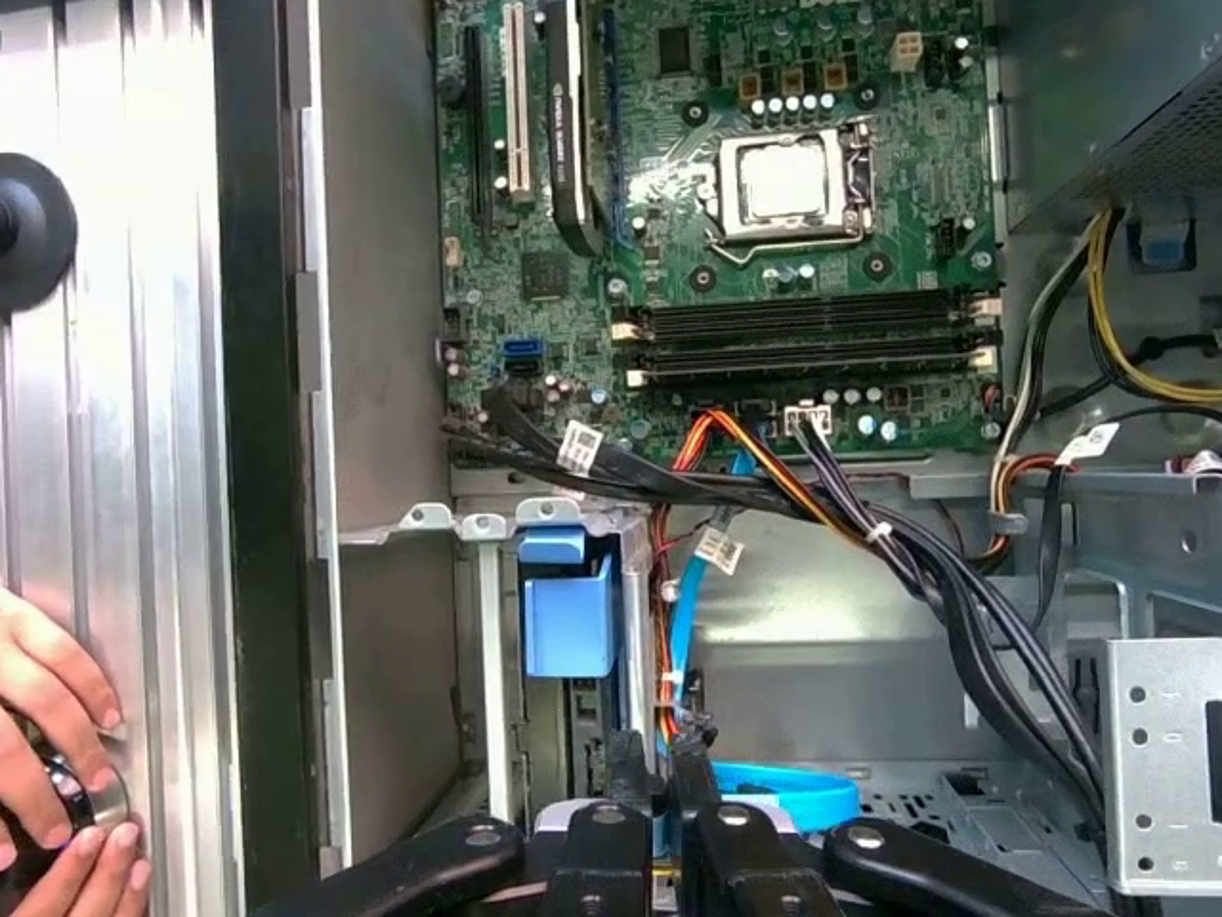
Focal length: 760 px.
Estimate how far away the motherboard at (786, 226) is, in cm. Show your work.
True size ≈ 24.5 cm
Opposite edges: (444, 231), (994, 224)
Size in the image = √((994 − 444)² + (231 − 224)²) = 550 px
Distance from the camera = focal length × true size / size in the image = 760 × 24.5 / 550 = 33.9 cm
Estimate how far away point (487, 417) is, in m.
0.341
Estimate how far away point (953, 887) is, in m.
0.098
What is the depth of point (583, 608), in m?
0.202
